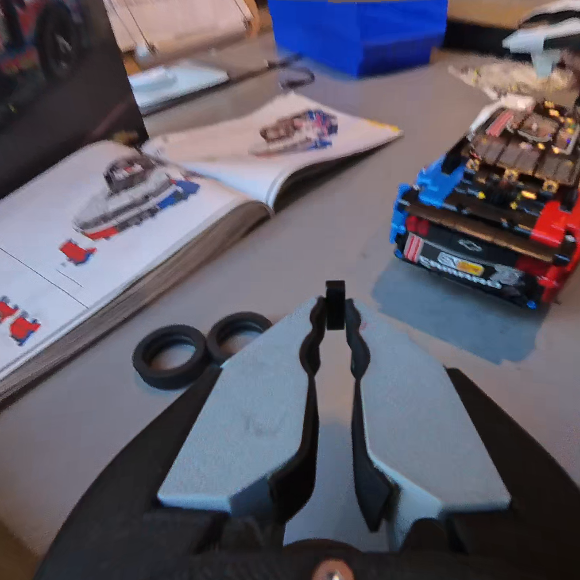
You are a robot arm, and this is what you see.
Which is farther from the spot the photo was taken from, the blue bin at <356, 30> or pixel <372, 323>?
The blue bin at <356, 30>.
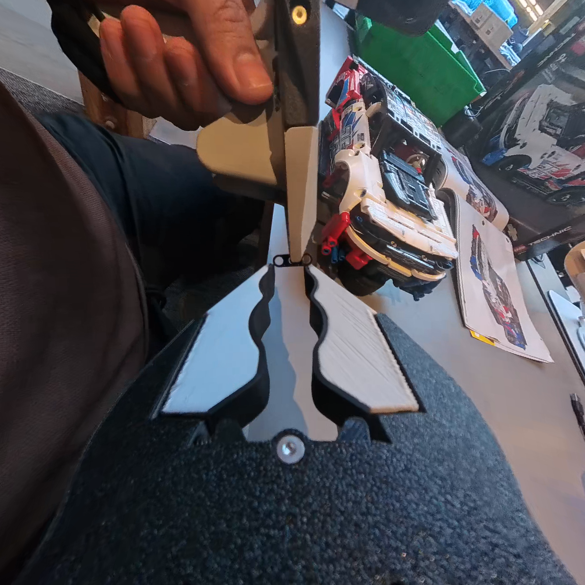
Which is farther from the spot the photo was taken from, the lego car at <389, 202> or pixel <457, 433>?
The lego car at <389, 202>.
